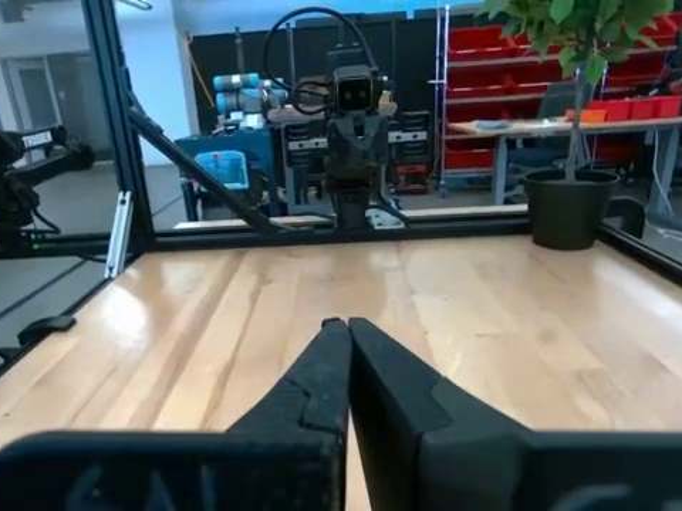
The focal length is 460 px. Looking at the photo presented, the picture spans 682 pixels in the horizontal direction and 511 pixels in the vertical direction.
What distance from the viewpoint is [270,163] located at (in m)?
2.785

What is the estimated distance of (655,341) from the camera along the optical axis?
454mm

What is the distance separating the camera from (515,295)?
563mm

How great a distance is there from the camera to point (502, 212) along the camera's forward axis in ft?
2.690

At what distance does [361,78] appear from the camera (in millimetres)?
571

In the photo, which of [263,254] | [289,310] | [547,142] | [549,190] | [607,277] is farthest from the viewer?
[547,142]

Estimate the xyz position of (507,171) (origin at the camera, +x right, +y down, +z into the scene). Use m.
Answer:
(1.298, -0.663, 3.738)

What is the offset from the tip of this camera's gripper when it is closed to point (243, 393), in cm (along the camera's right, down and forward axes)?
(-8.5, 10.1, 28.2)

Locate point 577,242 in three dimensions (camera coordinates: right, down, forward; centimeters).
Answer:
(33.9, -1.9, 69.3)

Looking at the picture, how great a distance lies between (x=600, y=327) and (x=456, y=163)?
3.759 m

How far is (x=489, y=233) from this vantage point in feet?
2.567

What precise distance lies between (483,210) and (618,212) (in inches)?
8.17

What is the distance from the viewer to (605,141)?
390.7 centimetres

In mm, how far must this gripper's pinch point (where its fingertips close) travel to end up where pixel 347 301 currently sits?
453

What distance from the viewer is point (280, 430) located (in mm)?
56

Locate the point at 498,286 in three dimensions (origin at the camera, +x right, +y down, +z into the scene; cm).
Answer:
(19.4, 3.8, 59.2)

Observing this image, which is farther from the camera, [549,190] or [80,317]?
[549,190]

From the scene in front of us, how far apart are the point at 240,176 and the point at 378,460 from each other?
2779 mm

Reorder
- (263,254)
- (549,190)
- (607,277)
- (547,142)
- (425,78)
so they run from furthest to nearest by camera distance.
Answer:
(425,78)
(547,142)
(263,254)
(549,190)
(607,277)

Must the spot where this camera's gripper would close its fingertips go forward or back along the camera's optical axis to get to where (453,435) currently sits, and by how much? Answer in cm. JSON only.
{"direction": "back", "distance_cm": 5.3}

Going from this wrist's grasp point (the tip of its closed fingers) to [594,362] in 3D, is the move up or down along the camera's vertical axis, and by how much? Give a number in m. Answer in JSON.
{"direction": "down", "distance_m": 0.076}

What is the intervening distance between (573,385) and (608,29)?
456mm

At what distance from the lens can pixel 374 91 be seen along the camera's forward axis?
0.581 m

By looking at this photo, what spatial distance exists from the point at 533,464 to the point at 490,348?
1.442ft

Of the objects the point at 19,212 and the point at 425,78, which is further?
the point at 425,78

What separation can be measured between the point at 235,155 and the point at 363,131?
89.52 inches

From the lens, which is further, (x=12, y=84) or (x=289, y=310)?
(x=12, y=84)
